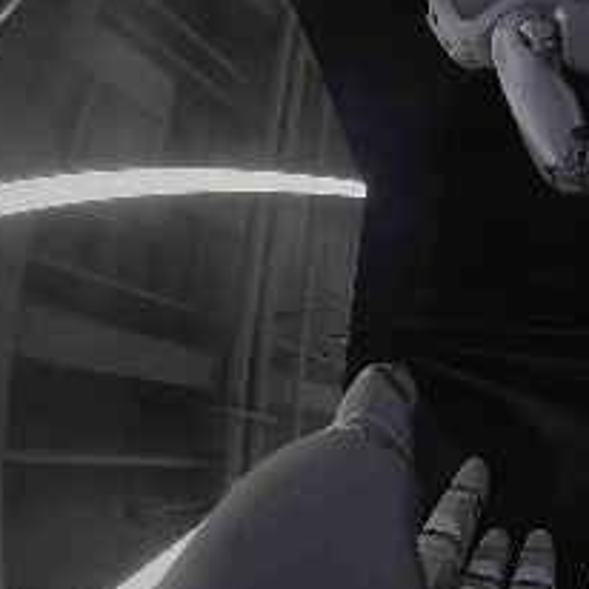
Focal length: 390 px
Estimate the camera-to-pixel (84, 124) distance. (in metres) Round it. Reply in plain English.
Maybe 2.1 m.
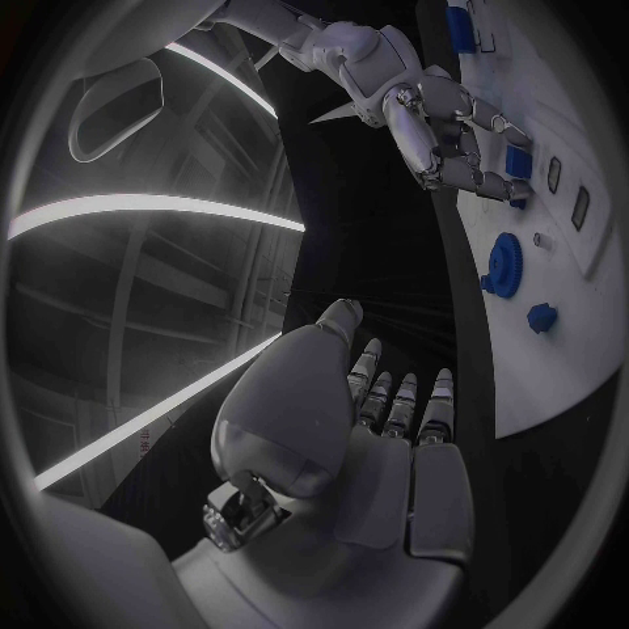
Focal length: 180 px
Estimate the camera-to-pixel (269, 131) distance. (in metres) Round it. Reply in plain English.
Maybe 2.4 m.
